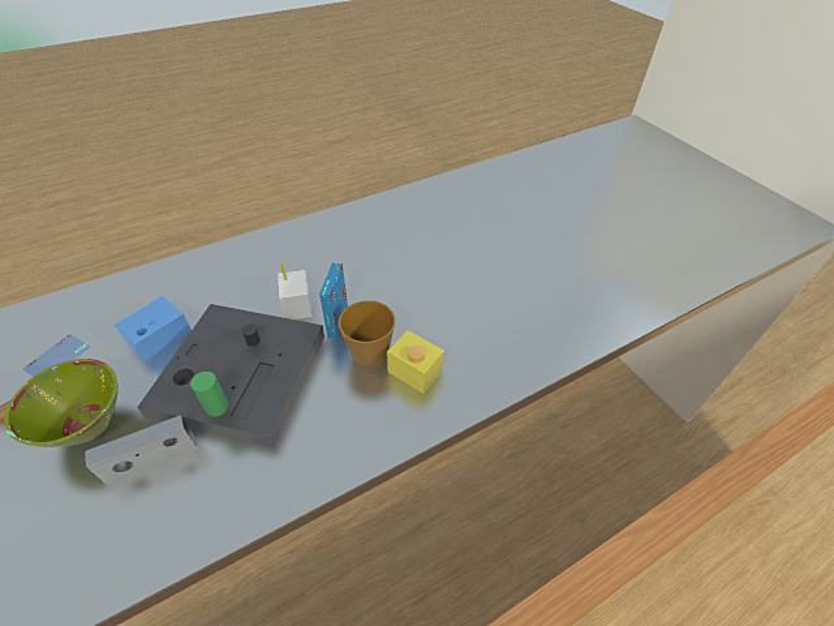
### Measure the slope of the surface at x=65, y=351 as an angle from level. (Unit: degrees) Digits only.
0

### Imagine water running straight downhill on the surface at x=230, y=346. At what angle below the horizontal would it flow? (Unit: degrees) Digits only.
0

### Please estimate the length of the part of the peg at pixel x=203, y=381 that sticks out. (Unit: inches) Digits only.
3

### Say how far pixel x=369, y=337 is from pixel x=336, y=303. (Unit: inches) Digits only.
3

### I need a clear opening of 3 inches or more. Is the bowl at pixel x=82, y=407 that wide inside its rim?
yes

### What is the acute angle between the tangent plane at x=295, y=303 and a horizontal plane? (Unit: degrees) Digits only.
89

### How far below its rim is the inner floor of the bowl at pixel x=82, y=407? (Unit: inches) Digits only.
3

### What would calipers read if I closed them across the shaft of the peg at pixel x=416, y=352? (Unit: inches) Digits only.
1

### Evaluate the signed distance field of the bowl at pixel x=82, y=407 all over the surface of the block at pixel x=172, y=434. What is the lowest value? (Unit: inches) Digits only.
1

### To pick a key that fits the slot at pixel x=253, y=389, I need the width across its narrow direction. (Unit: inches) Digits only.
1

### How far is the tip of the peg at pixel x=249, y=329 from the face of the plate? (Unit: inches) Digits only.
1

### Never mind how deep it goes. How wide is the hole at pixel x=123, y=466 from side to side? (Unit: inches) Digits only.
1

